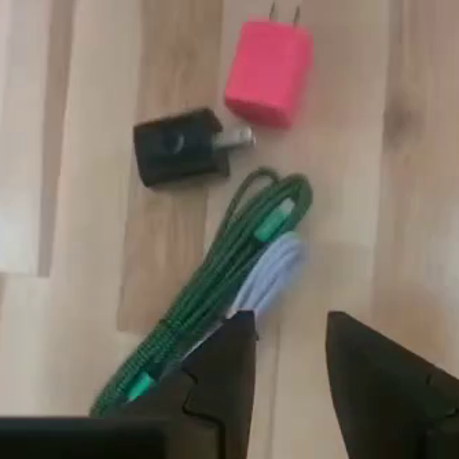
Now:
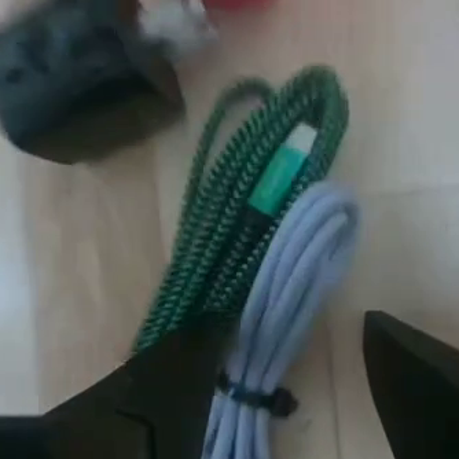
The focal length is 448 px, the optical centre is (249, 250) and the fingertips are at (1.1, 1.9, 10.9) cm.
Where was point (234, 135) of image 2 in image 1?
[253, 197]
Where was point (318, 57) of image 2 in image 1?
[304, 163]
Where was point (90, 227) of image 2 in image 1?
[164, 227]
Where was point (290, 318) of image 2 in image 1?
[262, 296]
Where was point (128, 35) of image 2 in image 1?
[212, 144]
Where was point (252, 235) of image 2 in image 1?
[252, 248]
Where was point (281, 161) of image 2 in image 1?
[273, 216]
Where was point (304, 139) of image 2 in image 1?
[287, 207]
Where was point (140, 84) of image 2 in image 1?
[212, 169]
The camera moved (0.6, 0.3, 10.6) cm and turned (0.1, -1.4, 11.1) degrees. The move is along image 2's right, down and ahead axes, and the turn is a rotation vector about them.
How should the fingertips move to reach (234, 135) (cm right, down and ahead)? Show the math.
Match in image 1: (253, 197)
Lens distortion: small
Corrected for the turn = (253, 197) rotated by (-0.1, 1.4, -11.1) degrees = (254, 197)
Disparity in y = 197 - 135 = 62 px
Pixels from centre = 197 - 250 = -53 px
Depth = (focal length * move down - pixels from centre * move ahead) / disparity = (448 * 0.3 - (-53) * 10.6) / 62 = (134.4 - (-561.8)) / 62 = 696.2 / 62 = 11.2 cm
Right of the camera = (x - centre x) * depth / focal length = (234 - 249) * 11.2 / 448 = -0.4 cm
Down from the camera = (y - centre y) * depth / focal length = (135 - 250) * 11.2 / 448 = -2.9 cm
From the fingertips = (right, down, depth) - fingertips = (-0.4, -2.9, 11.2) - (1.1, 1.9, 10.9) = (-1.5, -4.8, 0.3) cm
Between the fingers? no
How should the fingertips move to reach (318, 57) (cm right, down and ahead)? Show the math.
Match in image 1: (304, 163)
Lens distortion: small
Corrected for the turn = (304, 163) rotated by (-0.1, 1.4, -11.1) degrees = (297, 154)
Disparity in y = 154 - 57 = 97 px
Pixels from centre = 154 - 250 = -96 px
Depth = (focal length * move down - pixels from centre * move ahead) / disparity = (448 * 0.3 - (-96) * 10.6) / 97 = (134.4 - (-1017.6)) / 97 = 1152 / 97 = 11.9 cm
Right of the camera = (x - centre x) * depth / focal length = (318 - 249) * 11.9 / 448 = 1.8 cm
Down from the camera = (y - centre y) * depth / focal length = (57 - 250) * 11.9 / 448 = -5.1 cm
From the fingertips = (right, down, depth) - fingertips = (1.8, -5.1, 11.9) - (1.1, 1.9, 10.9) = (0.7, -7.0, 1.0) cm
Between the fingers? no
